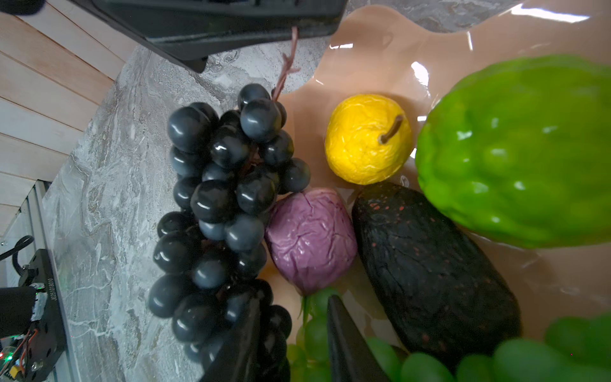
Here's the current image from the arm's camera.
Give the horizontal direction the dark avocado has to move in to be centred in the image.
left
Given that the bumpy green ball won't move, must the small purple fruit at x=310, y=238 go left or right to reach it?
right
Relative to the bumpy green ball, is the fruit bowl at x=373, y=53 farther from or closer to the camera?
farther
